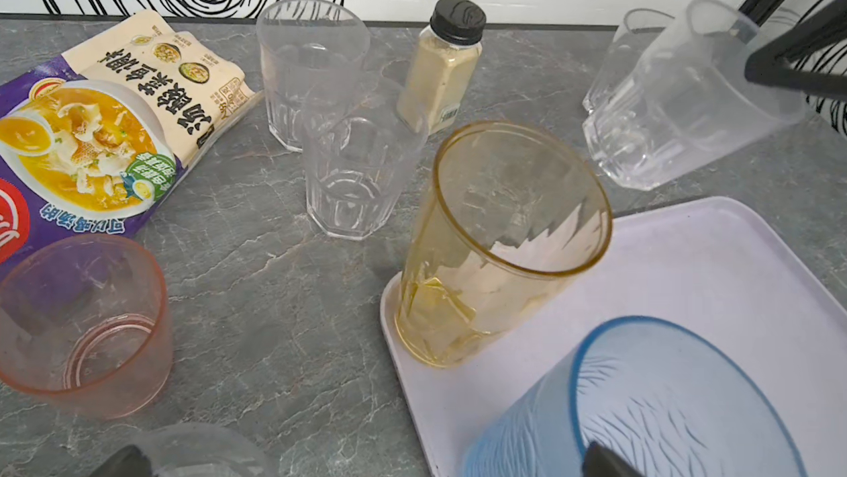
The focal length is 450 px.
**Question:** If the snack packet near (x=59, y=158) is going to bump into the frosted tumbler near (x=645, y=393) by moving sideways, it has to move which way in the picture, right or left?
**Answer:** Right

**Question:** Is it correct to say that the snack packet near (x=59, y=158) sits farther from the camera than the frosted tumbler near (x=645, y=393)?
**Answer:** Yes

